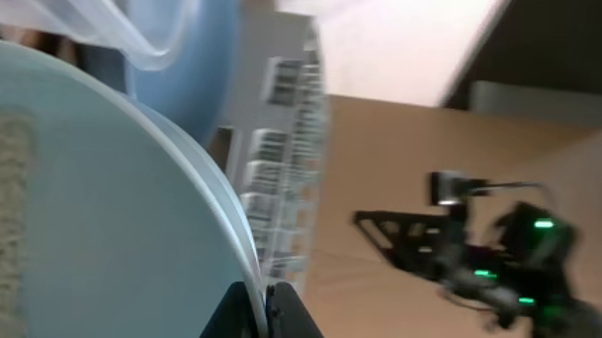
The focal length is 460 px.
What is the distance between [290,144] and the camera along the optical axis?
1.836ft

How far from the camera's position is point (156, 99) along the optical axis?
1.261ft

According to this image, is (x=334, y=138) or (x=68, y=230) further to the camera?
(x=334, y=138)

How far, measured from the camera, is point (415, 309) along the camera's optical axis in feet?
3.803

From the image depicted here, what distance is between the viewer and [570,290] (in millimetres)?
532

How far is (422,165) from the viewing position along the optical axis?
1.189m

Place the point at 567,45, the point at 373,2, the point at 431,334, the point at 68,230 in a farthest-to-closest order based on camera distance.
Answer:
the point at 431,334 > the point at 567,45 > the point at 373,2 > the point at 68,230

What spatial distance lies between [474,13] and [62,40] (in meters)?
0.691

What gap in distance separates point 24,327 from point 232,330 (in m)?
0.093

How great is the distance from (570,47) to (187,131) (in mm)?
914

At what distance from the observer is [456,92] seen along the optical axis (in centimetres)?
113.7

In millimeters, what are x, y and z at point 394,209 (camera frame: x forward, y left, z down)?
(1183, -230, 99)

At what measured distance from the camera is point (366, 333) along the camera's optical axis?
3.808 ft

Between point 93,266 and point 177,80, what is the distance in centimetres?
30.5

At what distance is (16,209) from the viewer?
0.121 meters

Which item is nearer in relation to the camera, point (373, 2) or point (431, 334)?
point (373, 2)

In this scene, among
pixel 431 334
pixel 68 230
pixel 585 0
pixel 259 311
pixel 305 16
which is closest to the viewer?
pixel 259 311

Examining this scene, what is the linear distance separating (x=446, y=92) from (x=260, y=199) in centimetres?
74.3

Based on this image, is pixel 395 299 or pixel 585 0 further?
pixel 395 299

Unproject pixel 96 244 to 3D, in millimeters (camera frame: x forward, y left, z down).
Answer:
(126, 58, 21)

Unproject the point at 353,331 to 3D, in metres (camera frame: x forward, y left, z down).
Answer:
(1.162, -0.125, 0.397)

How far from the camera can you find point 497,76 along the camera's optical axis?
43.49 inches

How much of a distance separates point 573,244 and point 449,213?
14.2 centimetres
